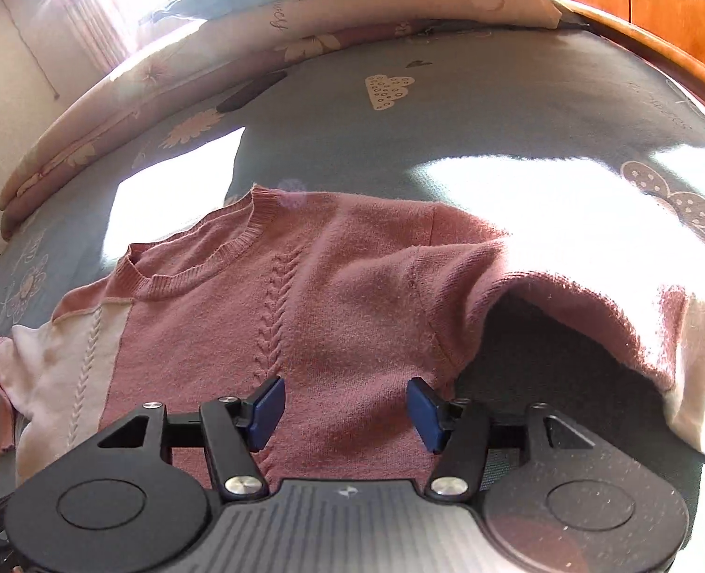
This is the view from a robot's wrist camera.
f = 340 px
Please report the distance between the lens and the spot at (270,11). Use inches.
21.1 in
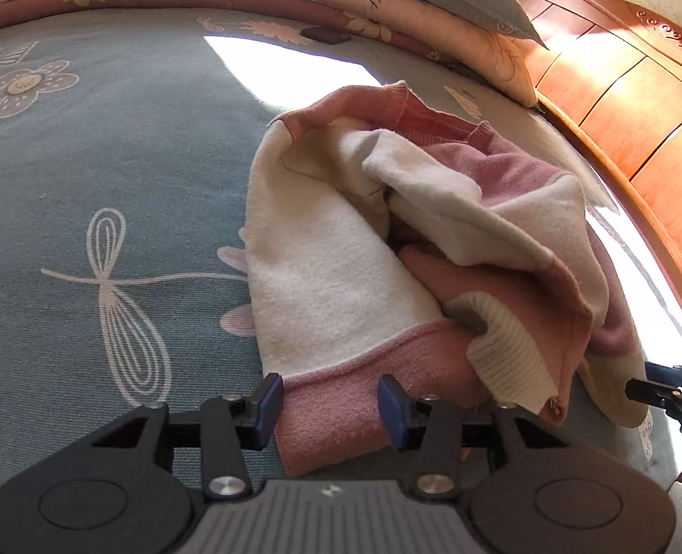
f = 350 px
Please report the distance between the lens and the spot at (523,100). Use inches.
34.5 in
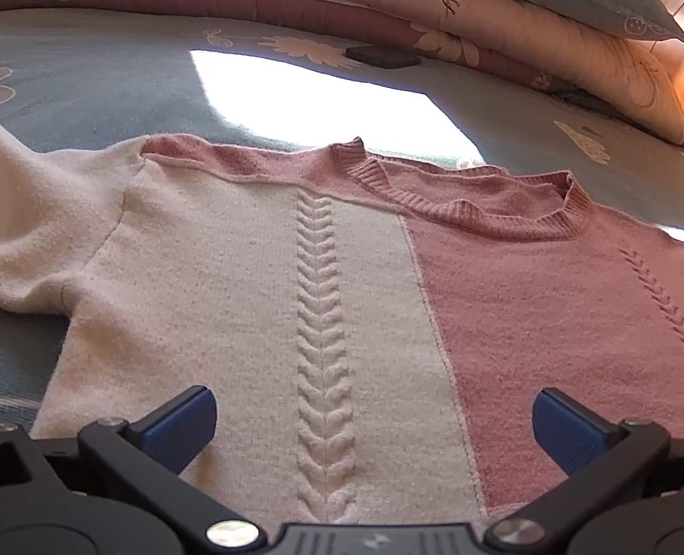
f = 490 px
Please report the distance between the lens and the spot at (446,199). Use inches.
13.2 in
